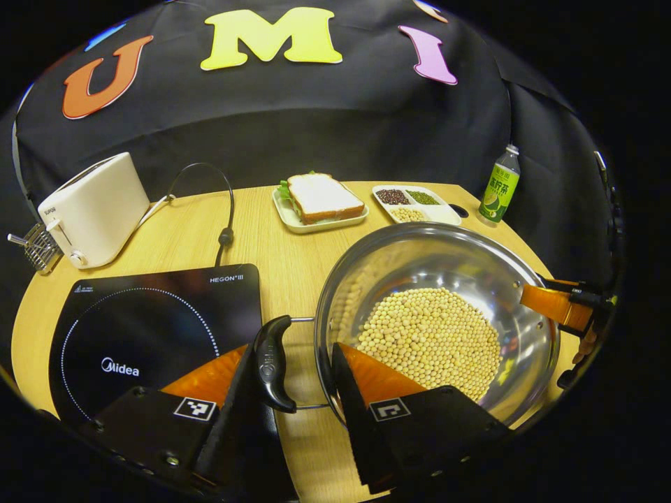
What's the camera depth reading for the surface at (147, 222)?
32.1 cm

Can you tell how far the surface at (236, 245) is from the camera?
28.9 cm

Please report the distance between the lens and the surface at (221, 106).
36.8 cm

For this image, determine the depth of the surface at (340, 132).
47.9 cm

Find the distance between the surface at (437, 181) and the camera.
58.7 cm

